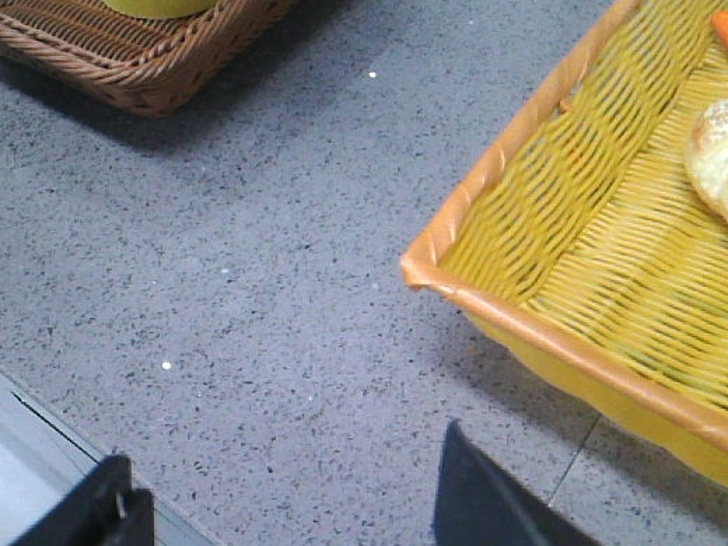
Input: If the robot grabbed at the view's centre and missed the bread roll at (707, 142), on which side of the bread roll at (707, 142) did that attempt land, left or right?
Output: left
Input: Suppose a camera move to centre the bread roll at (707, 142) is too large. Which side of centre will the bread roll at (707, 142) end up on, left or right?
Output: left
Input: If the image is split into two equal columns numbered 0 and 1 from the left, which holds the yellow woven basket at (577, 244), column 1 or column 0?
Output: column 1
